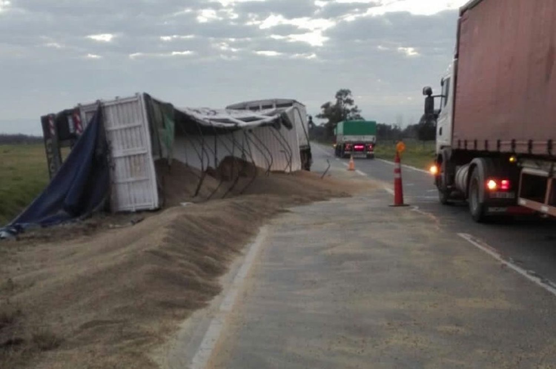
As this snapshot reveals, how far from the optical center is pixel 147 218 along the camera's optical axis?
16641 millimetres

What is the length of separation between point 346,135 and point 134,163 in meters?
45.7

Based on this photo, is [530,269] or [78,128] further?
[78,128]

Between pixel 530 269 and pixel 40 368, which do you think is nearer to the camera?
pixel 40 368

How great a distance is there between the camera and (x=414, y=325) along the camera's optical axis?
752 centimetres

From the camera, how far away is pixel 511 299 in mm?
8617

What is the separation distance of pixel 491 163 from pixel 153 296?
8.56m

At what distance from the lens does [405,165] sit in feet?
153

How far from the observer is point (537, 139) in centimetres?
1176

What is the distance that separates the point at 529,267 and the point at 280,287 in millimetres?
3389

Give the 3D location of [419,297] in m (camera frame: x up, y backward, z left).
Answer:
(-1.20, -8.76, -1.49)

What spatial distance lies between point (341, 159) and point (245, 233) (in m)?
45.4

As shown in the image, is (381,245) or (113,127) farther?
(113,127)

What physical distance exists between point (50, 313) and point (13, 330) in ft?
2.39

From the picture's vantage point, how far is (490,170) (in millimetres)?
14875

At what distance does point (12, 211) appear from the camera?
21.9 metres

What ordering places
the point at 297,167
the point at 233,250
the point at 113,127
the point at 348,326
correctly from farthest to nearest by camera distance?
the point at 297,167
the point at 113,127
the point at 233,250
the point at 348,326

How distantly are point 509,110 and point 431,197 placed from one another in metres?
9.68

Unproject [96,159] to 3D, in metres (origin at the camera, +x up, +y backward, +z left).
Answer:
(0.55, -18.23, 4.00)

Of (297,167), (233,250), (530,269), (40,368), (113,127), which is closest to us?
(40,368)

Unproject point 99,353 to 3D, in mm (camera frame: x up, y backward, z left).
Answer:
(-1320, -6449, 1392)

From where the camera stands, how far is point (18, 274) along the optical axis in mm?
10641

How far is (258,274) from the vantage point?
10.5 metres
